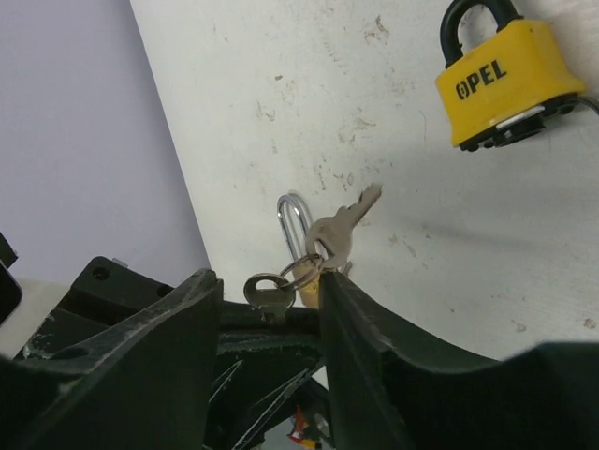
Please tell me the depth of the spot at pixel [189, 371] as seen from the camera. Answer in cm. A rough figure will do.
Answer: It's 10 centimeters away.
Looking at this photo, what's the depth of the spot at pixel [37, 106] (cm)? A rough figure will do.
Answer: About 61 centimeters from the camera.
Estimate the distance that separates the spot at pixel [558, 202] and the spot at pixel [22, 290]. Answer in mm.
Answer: roughly 252 millimeters
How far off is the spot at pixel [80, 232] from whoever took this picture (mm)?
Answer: It's roughly 665 millimeters from the lens.
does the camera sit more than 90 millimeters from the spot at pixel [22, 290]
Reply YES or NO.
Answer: YES
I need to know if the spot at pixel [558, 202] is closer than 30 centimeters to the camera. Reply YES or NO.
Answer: YES
